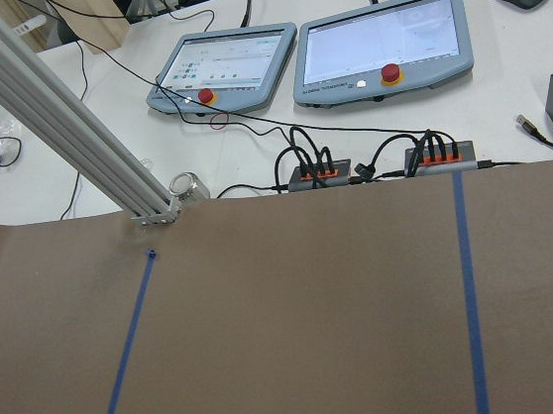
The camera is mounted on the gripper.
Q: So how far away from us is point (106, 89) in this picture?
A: 110.7 centimetres
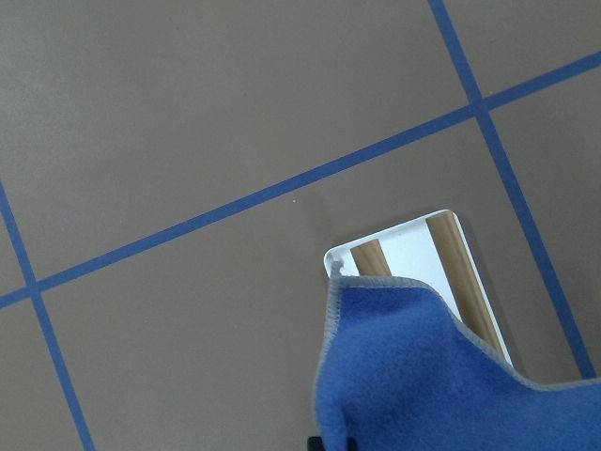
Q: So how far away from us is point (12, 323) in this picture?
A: 38.9 centimetres
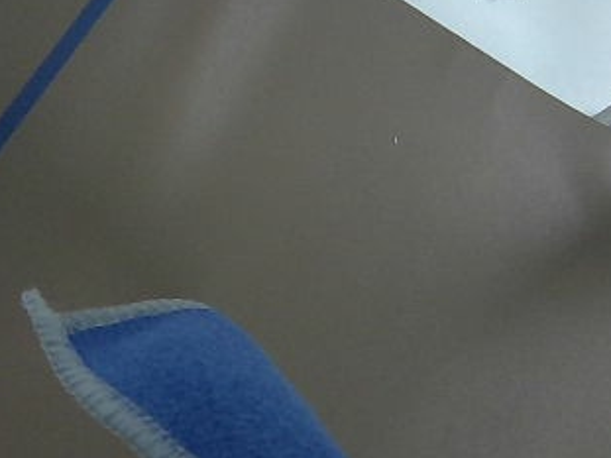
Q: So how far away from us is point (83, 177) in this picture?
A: 48.7 centimetres
